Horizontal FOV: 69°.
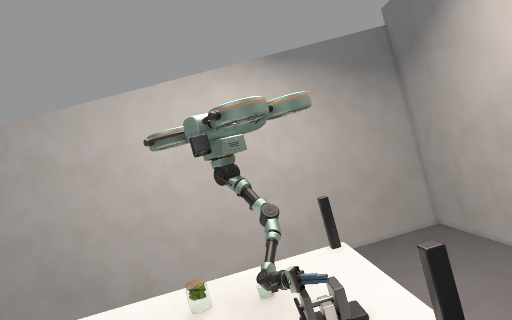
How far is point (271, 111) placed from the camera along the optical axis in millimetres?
1692

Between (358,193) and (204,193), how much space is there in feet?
5.811

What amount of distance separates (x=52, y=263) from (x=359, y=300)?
3.850 metres

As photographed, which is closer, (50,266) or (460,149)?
(460,149)

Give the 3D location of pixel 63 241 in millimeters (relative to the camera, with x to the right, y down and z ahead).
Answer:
(-2127, 901, 4150)

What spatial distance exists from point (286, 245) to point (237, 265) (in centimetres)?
60.2

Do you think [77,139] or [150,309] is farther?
[77,139]

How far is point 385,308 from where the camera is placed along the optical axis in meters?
1.293

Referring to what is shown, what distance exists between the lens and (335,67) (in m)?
4.323

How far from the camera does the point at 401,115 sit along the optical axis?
14.347ft

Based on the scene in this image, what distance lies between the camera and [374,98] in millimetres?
4352

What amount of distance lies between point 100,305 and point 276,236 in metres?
3.495

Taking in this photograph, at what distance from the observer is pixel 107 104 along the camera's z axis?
4.171 metres

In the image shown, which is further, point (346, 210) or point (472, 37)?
point (346, 210)

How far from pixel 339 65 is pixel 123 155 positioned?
265.4cm

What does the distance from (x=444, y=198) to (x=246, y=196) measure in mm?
3280

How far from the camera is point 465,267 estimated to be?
3098 mm

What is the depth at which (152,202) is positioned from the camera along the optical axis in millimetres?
4206

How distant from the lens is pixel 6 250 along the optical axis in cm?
411.4

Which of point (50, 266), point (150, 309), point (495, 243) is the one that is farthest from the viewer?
point (50, 266)

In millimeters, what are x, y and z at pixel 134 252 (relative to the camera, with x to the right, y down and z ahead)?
(-1358, 1034, 4197)

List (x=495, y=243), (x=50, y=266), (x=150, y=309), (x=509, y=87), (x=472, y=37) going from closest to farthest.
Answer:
(x=150, y=309) → (x=509, y=87) → (x=472, y=37) → (x=495, y=243) → (x=50, y=266)

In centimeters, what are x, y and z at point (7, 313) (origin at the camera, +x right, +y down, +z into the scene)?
(-272.5, 168.3, 411.8)
